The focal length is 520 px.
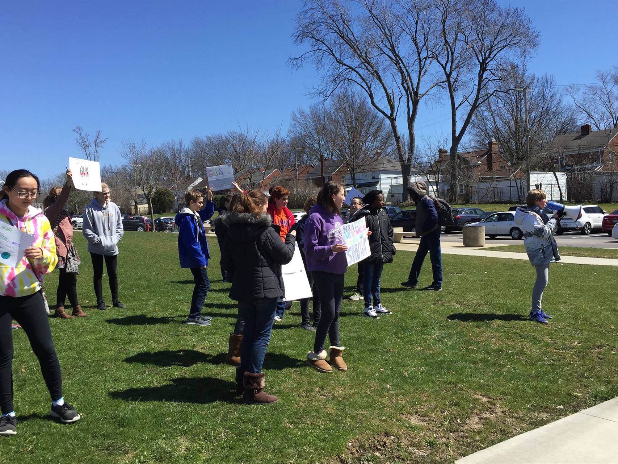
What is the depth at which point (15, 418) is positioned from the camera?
3.63 meters

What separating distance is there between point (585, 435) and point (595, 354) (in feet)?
6.74

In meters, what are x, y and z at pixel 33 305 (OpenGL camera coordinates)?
(-1.92, -0.51, -3.59)

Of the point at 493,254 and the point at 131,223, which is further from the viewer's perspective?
the point at 131,223

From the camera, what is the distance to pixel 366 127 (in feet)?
171

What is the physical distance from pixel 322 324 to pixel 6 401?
264 cm

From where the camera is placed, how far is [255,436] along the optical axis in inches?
141

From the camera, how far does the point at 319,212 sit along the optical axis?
5141 millimetres

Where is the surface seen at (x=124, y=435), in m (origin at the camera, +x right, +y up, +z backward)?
(-1.27, -1.40, -3.55)

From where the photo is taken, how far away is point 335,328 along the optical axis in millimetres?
5075

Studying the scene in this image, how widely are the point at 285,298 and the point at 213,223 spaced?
1138 millimetres

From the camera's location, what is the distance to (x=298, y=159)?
207ft

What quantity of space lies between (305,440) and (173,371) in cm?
183

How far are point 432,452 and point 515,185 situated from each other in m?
52.8

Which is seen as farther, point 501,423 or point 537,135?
point 537,135

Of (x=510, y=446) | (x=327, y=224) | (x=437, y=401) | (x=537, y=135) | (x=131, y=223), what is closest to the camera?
(x=510, y=446)

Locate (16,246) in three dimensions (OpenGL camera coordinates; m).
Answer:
(-1.98, -0.10, -3.49)

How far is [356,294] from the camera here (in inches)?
346

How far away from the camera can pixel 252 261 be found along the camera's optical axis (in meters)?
4.13

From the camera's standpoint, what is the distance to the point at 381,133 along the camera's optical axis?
2105 inches

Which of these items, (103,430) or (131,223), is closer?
(103,430)

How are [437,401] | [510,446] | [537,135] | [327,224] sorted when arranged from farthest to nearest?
[537,135], [327,224], [437,401], [510,446]

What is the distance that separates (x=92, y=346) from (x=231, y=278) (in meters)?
2.27
